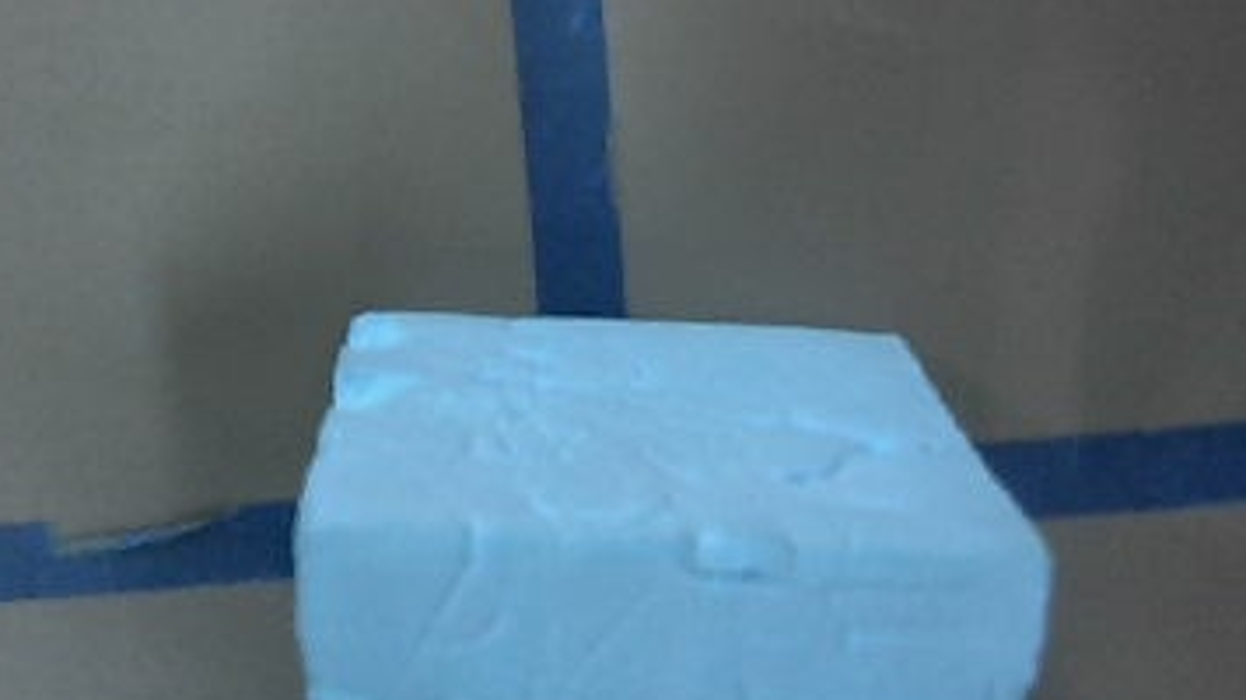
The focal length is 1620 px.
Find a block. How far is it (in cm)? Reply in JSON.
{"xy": [677, 603], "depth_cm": 12.6}
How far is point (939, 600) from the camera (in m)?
0.12
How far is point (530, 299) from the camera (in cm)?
18.3
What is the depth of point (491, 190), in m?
0.18
